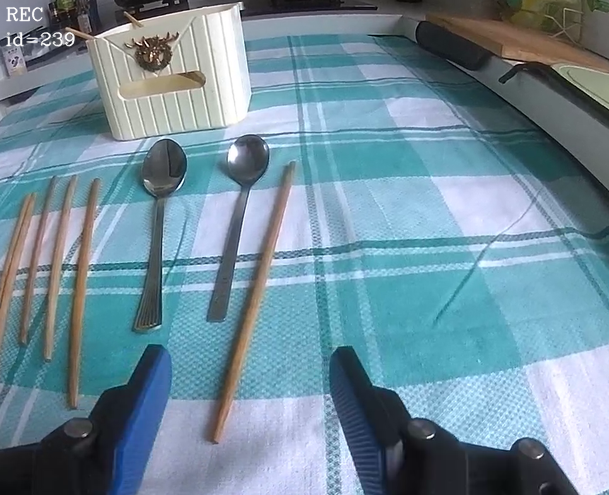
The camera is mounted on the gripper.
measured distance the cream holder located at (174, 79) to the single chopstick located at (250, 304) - 28 cm.
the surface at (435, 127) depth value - 37 cm.
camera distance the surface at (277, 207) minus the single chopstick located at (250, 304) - 7 cm.
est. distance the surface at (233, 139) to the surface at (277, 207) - 14 cm.
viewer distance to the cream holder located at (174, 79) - 36 cm.
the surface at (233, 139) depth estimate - 37 cm.
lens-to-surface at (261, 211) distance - 27 cm.
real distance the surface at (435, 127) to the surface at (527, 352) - 27 cm.
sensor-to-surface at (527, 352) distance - 17 cm.
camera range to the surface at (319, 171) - 31 cm.
